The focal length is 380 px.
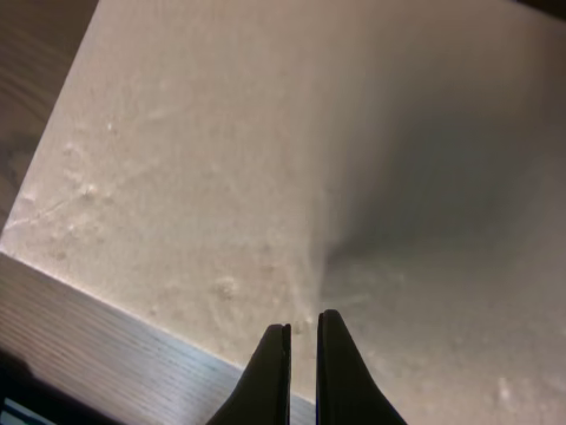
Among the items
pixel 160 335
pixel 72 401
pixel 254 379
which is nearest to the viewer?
pixel 254 379

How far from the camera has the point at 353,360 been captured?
0.237 ft

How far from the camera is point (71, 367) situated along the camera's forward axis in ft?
0.974

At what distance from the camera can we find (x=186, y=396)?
28.3 cm

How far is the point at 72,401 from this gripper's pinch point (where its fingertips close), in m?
0.293

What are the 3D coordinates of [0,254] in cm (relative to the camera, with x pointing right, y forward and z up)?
(-21.2, 28.6, -3.1)

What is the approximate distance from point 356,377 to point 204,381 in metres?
0.242

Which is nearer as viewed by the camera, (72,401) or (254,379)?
(254,379)

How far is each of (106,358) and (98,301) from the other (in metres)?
0.046

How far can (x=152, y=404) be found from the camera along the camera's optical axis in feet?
0.953

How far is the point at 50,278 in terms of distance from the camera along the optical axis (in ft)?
0.930

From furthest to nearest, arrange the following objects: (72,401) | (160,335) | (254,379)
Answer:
(72,401)
(160,335)
(254,379)

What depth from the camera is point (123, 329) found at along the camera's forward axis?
281 millimetres

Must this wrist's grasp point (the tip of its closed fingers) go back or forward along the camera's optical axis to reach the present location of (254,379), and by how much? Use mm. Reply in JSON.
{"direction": "back", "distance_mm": 29}

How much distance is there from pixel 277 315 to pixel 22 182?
0.206m

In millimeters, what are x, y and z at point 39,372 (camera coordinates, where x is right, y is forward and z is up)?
(-194, 304, -127)

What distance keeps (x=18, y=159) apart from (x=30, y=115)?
0.033 m

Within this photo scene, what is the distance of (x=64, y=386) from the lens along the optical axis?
30.3 centimetres

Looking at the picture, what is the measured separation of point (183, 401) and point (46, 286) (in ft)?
0.438

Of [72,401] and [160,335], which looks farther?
[72,401]

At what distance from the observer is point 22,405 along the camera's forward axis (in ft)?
0.991

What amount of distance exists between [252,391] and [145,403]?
10.88 inches

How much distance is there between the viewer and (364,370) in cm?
6.8

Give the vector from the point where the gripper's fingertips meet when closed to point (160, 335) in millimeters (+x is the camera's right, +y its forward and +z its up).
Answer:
(-89, 181, -54)

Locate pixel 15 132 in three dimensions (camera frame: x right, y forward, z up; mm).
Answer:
(-183, 261, 55)
